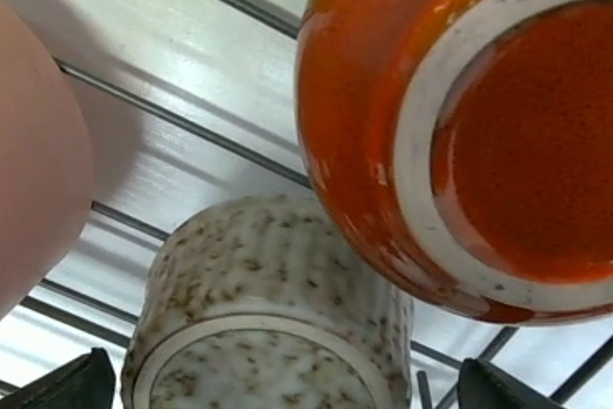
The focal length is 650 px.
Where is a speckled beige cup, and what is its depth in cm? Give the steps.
Location: (266, 389)
Endpoints: (128, 349), (409, 349)
Size in pixels = 409 - 128 = 281 px
Actual size ≈ 6.1 cm
Depth = focal length × actual size / size in pixels = 650 × 6.1 / 281 = 14.1 cm
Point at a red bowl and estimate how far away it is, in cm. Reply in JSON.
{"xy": [578, 107], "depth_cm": 8.4}
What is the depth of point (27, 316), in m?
0.219
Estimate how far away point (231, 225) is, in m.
0.147
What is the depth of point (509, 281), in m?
0.100
